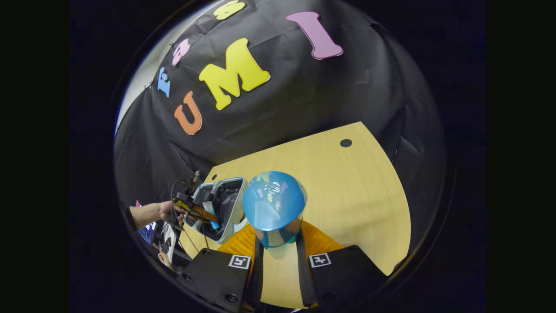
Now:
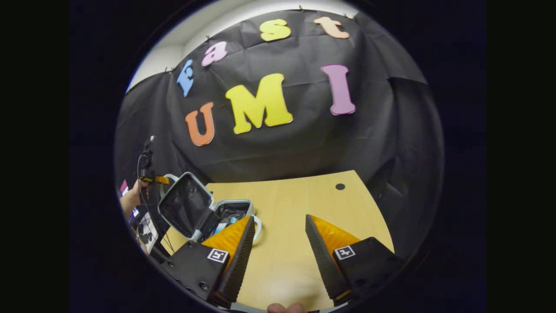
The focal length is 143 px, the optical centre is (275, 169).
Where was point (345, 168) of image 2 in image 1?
[350, 121]
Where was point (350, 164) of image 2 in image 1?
[355, 116]
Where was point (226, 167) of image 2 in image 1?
[222, 144]
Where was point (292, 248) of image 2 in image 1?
hidden
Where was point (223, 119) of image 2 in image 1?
[205, 101]
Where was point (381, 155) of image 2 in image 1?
[389, 103]
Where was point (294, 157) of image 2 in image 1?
[287, 117]
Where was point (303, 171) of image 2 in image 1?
[302, 130]
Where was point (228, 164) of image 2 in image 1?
[223, 140]
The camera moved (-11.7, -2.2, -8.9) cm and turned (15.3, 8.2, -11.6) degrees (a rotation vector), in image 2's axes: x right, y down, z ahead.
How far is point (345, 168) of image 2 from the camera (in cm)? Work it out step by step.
In image 1: (350, 121)
Lens distortion: too large to triangulate
Depth: about 84.5 cm
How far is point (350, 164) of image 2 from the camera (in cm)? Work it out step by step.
In image 1: (355, 116)
Lens distortion: too large to triangulate
Depth: about 82.4 cm
